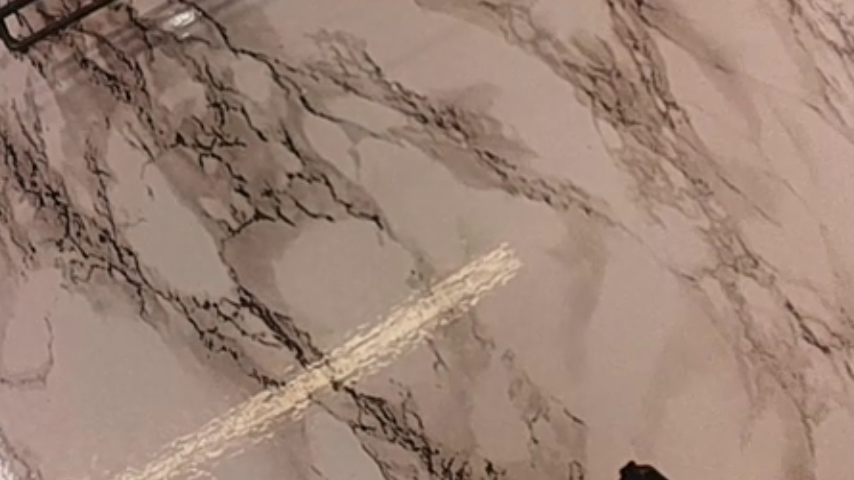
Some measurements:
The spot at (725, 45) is zero centimetres above the counter.
